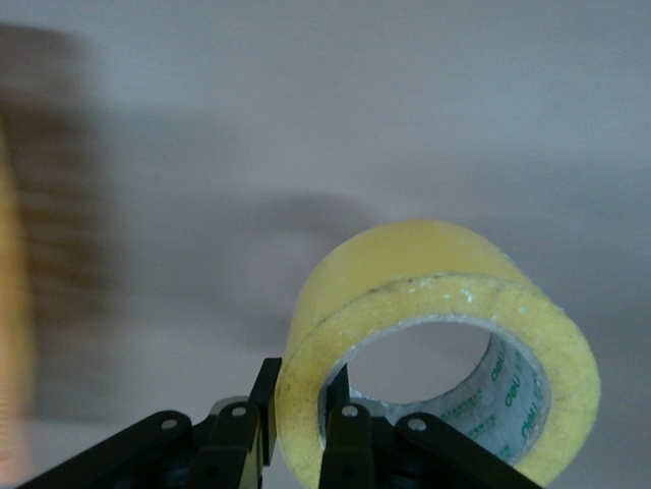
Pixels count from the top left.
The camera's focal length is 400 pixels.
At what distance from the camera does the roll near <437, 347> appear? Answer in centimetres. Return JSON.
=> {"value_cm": 29.2}
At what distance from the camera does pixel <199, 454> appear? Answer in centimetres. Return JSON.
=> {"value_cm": 9.1}
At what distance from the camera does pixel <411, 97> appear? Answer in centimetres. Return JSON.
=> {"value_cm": 24.2}
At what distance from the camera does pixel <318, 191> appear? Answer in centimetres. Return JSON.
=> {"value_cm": 25.9}
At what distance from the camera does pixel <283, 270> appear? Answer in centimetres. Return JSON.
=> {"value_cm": 27.6}
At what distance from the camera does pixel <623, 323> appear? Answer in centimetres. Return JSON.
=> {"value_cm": 28.6}
